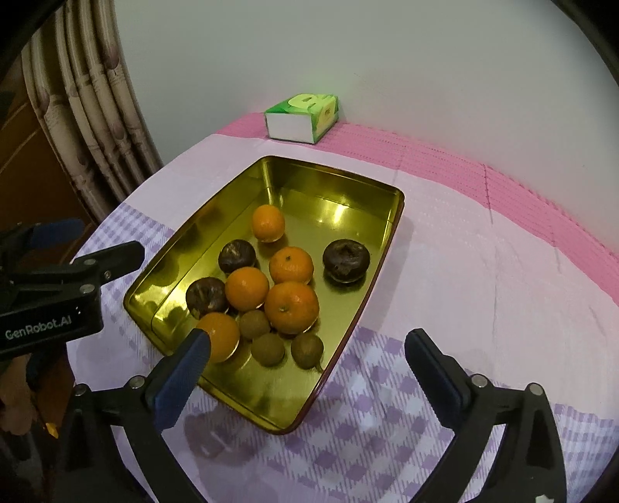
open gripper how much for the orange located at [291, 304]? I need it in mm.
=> approximately 41 millimeters
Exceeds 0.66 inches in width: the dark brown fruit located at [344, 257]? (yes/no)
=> yes
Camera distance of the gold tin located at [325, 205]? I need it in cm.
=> approximately 27.6 centimeters
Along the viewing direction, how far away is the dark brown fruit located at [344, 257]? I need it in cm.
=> approximately 20.0 centimeters
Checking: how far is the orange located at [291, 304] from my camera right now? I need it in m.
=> approximately 0.168 meters
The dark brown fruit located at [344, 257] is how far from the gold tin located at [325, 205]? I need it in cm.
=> approximately 10.0 centimeters
